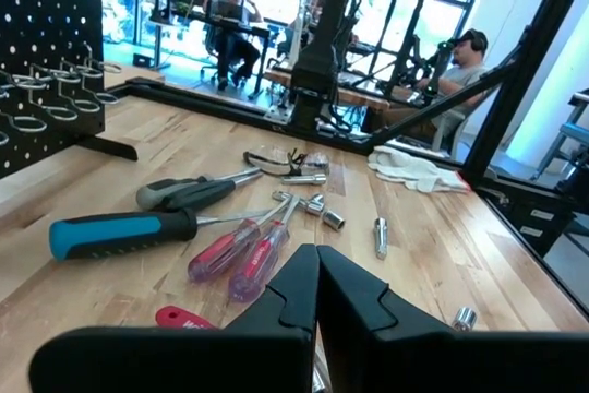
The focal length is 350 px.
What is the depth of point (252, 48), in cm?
381.3
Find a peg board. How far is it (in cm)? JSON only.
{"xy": [7, 34], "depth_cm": 30.4}
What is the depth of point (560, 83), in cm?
390.1
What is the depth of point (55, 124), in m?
0.389
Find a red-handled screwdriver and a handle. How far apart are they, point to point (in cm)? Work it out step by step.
Red-handled screwdriver: at (249, 280), depth: about 30.7 cm
Handle: at (103, 235), depth: about 29.5 cm
Difference across the image: about 12.8 cm
Depth difference = 30.7 - 29.5 = 1.2 cm
Straight-line distance = sqrt(difference across the image^2 + depth difference^2) = sqrt(12.8^2 + 1.2^2) = 12.9 cm
